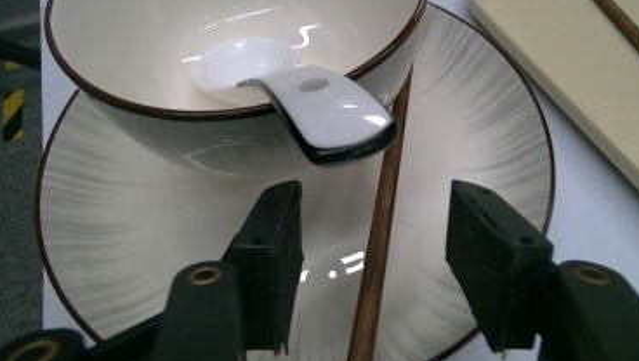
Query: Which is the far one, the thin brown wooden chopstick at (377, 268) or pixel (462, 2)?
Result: pixel (462, 2)
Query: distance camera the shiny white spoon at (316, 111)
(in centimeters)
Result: 6.8
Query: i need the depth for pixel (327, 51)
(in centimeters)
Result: 16.5
